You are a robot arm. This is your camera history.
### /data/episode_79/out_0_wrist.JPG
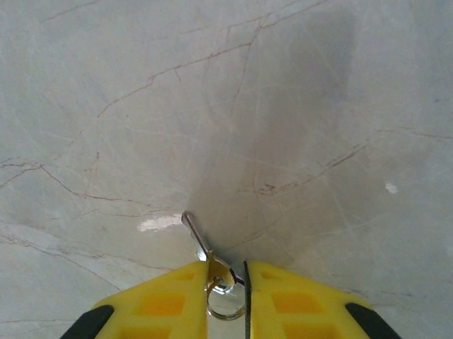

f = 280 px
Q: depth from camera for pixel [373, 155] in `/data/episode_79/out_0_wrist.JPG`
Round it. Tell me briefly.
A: Approximately 7 centimeters.
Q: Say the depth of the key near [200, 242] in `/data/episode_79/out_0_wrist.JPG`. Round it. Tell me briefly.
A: Roughly 9 centimeters.
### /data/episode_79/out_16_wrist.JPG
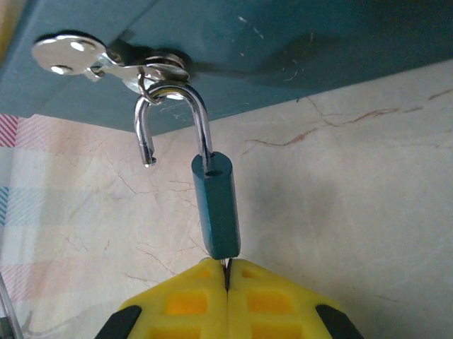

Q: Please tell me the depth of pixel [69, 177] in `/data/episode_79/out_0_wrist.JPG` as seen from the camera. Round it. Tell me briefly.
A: Somewhere near 9 centimeters.
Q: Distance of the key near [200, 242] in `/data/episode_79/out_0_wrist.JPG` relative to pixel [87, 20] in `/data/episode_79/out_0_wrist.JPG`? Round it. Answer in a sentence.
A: The distance is about 7 centimeters.
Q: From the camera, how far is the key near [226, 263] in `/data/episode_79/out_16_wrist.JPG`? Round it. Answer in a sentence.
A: That's 9 centimeters.
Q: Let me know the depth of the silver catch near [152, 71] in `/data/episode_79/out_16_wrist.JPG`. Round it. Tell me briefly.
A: 7 centimeters from the camera.
